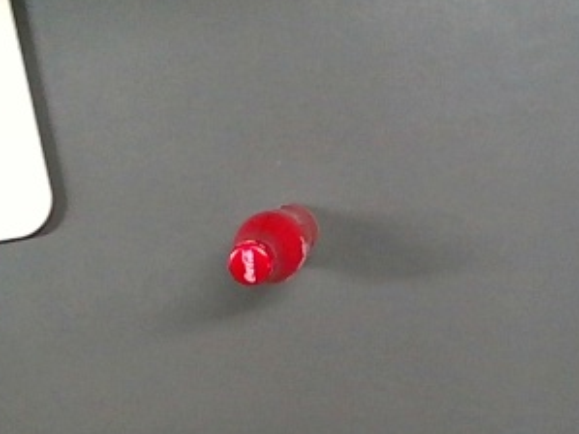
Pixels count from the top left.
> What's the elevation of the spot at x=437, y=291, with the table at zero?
0 millimeters
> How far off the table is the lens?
632 millimeters
